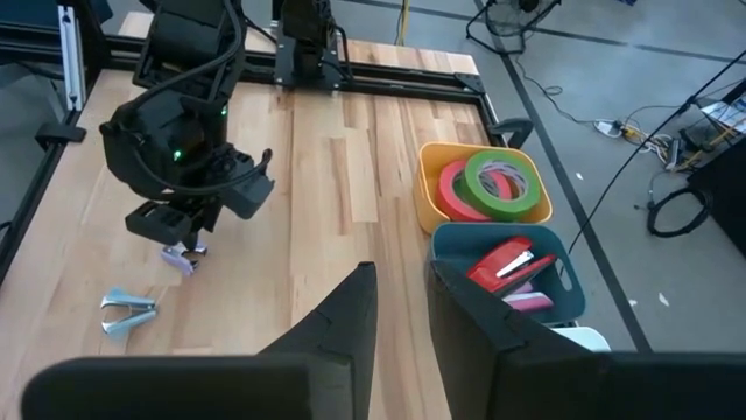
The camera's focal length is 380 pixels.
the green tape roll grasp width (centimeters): 12
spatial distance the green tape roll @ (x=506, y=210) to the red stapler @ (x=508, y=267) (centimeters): 9
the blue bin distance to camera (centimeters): 56
